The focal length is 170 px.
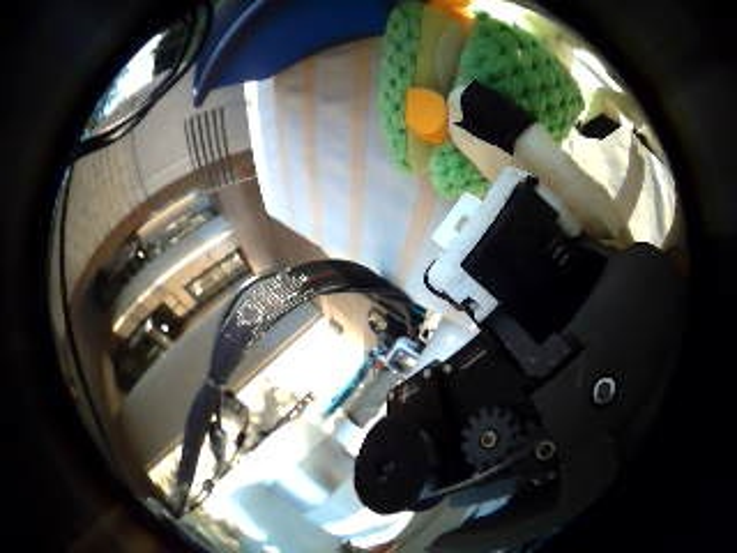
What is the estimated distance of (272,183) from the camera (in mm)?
241

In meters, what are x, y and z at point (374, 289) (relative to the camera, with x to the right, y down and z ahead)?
(0.009, 0.018, 0.188)

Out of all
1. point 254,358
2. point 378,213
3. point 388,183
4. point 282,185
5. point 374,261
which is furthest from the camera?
point 254,358

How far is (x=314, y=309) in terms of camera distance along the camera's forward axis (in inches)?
129.99

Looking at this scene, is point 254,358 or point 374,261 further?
point 254,358

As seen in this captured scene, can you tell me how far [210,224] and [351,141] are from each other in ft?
16.54

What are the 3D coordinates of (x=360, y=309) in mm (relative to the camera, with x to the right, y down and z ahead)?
(-73, 465, 2129)

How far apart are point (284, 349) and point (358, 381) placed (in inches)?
107.31

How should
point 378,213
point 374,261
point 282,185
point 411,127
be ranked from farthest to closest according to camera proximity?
point 282,185 > point 374,261 > point 378,213 > point 411,127

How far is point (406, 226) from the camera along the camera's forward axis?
0.14 metres

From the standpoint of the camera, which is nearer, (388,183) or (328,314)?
(388,183)

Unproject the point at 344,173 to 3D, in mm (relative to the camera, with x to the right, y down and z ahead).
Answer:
(-21, -92, 150)

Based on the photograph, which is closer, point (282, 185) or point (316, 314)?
point (282, 185)

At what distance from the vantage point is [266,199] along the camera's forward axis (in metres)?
0.29

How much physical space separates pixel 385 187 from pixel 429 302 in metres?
0.12

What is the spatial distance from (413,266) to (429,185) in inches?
2.95

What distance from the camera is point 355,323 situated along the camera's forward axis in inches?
97.03

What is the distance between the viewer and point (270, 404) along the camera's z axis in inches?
84.94

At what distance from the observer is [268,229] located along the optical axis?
2736mm

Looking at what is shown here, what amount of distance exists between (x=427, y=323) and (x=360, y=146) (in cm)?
27.4

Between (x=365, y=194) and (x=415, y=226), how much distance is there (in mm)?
55

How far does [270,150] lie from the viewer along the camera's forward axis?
198 millimetres

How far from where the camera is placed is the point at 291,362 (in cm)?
266.0
